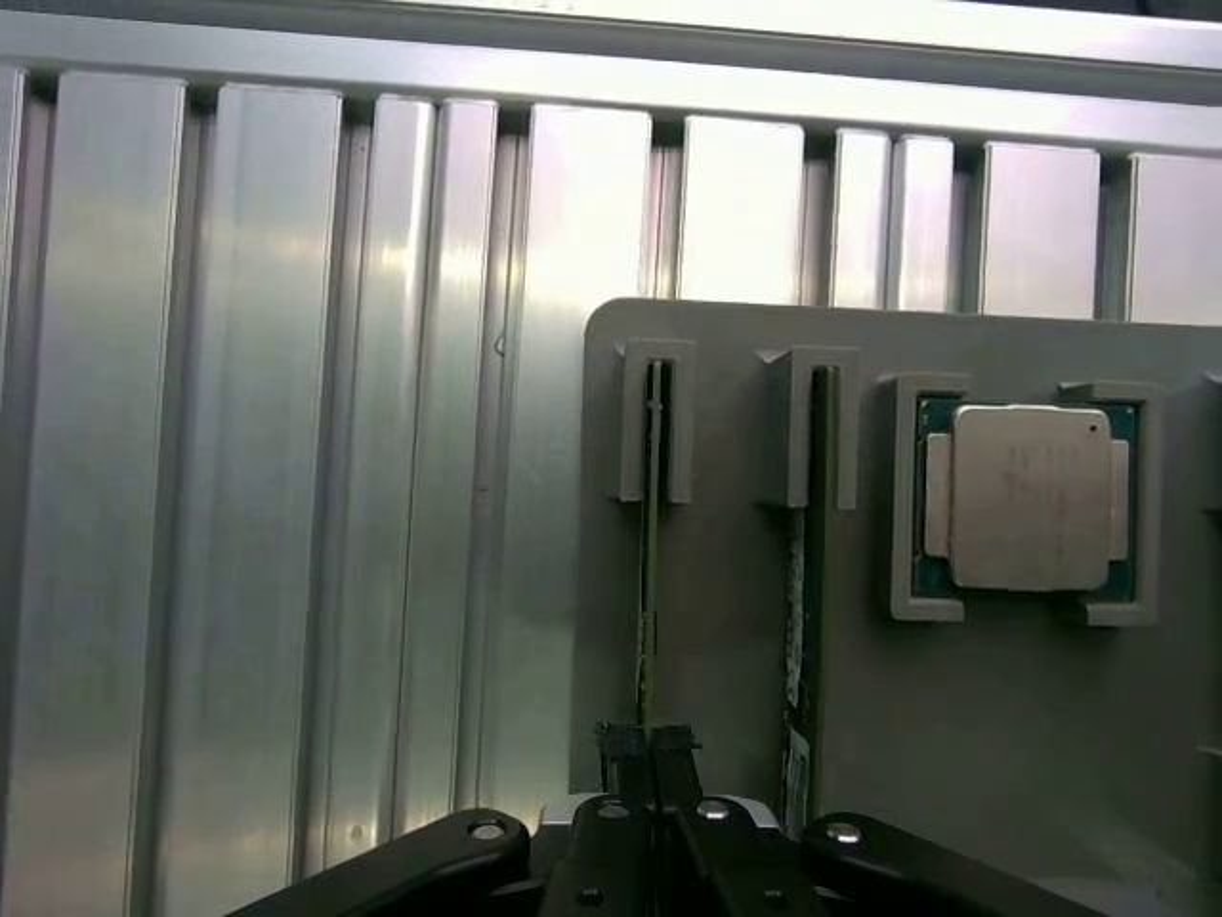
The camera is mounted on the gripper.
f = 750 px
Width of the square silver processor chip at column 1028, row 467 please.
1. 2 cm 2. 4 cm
2.
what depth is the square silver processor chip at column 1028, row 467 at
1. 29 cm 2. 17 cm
2.
